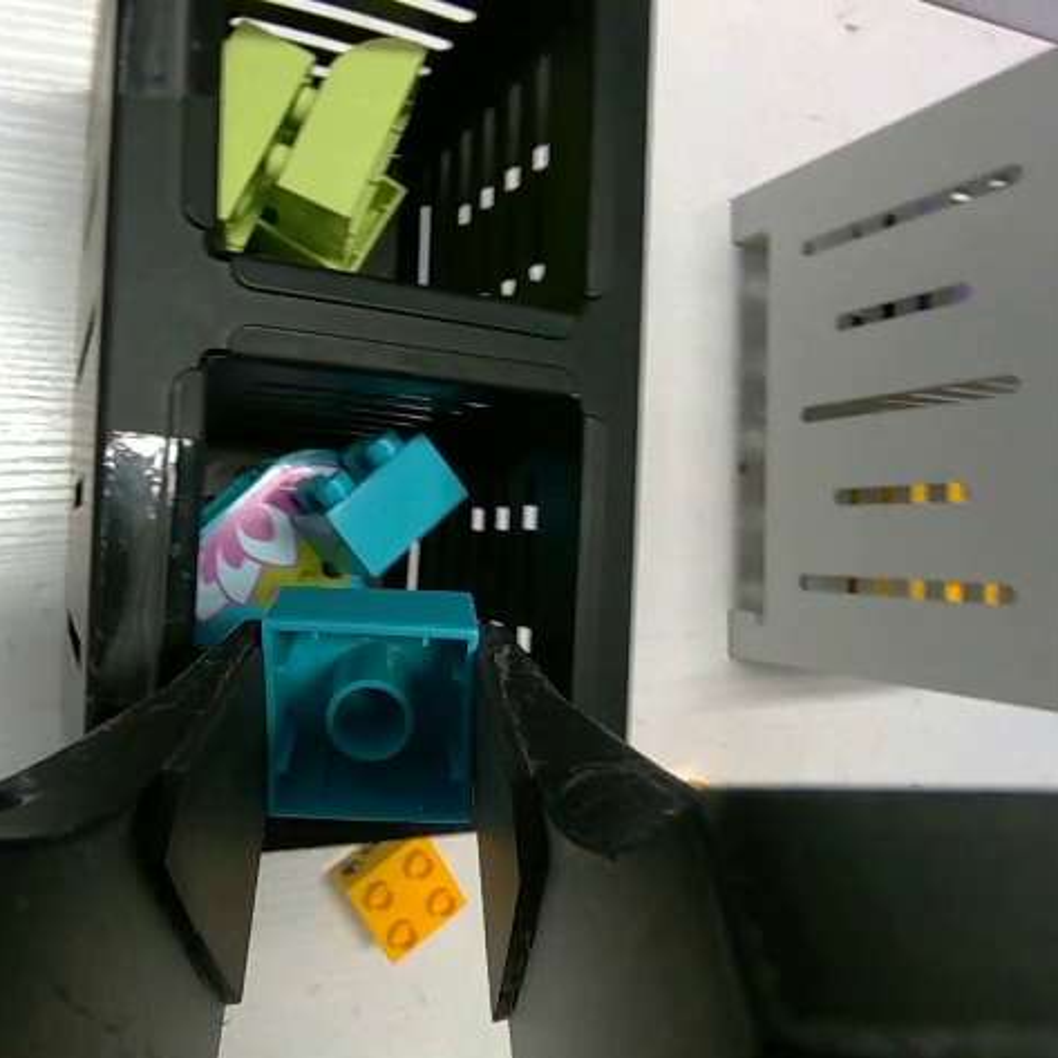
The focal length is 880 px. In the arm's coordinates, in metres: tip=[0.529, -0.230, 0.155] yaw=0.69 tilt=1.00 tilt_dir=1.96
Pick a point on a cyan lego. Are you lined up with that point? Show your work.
Cyan lego: pixel (367, 728)
Going straight down, the gripper lands at: (374, 644)
Error right in the picture ≈ -0.006 m
Error up in the picture ≈ -0.012 m
Picture right, in the arm's axes = (cos(yaw), sin(yaw)) = (cos(0.69), sin(0.69)) = (0.771, 0.637)
Picture up, in the arm's axes = (-sin(yaw), cos(yaw)) = (-0.637, 0.771)
Move = error right · picture right + error up · picture up = -0.006 · (0.771, 0.637) + (-0.012) · (-0.637, 0.771) = (0.003, -0.013) m
Target = tip + move = (0.529, -0.230) + (0.003, -0.013) = (0.532, -0.243) m
Distance to move = √(0.003² + (-0.013)²) = 0.013 m
Lined up (within 0.02 m)? 0.013 < 0.02, so yes
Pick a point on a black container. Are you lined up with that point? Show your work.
Black container: pixel (137, 403)
Going straight down, the gripper lands at: (374, 644)
Error right in the picture ≈ -0.038 m
Error up in the picture ≈ 0.039 m
Picture right, in the arm's axes = (cos(yaw), sin(yaw)) = (cos(0.69), sin(0.69)) = (0.771, 0.637)
Picture up, in the arm's axes = (-sin(yaw), cos(yaw)) = (-0.637, 0.771)
Move = error right · picture right + error up · picture up = -0.038 · (0.771, 0.637) + 0.039 · (-0.637, 0.771) = (-0.054, 0.006) m
Target = tip + move = (0.529, -0.230) + (-0.054, 0.006) = (0.475, -0.224) m
Distance to move = √((-0.054)² + 0.006²) = 0.054 m
Lined up (within 0.02 m)? 0.054 ≥ 0.02, so no
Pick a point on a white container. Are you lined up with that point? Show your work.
White container: pixel (958, 403)
Going straight down, the gripper lands at: (374, 644)
Error right in the picture ≈ 0.209 m
Error up in the picture ≈ 0.066 m
Picture right, in the arm's axes = (cos(yaw), sin(yaw)) = (cos(0.69), sin(0.69)) = (0.771, 0.637)
Picture up, in the arm's axes = (-sin(yaw), cos(yaw)) = (-0.637, 0.771)
Move = error right · picture right + error up · picture up = 0.209 · (0.771, 0.637) + 0.066 · (-0.637, 0.771) = (0.119, 0.184) m
Target = tip + move = (0.529, -0.230) + (0.119, 0.184) = (0.648, -0.046) m
Distance to move = √(0.119² + 0.184²) = 0.219 m
Lined up (within 0.02 m)? 0.219 ≥ 0.02, so no
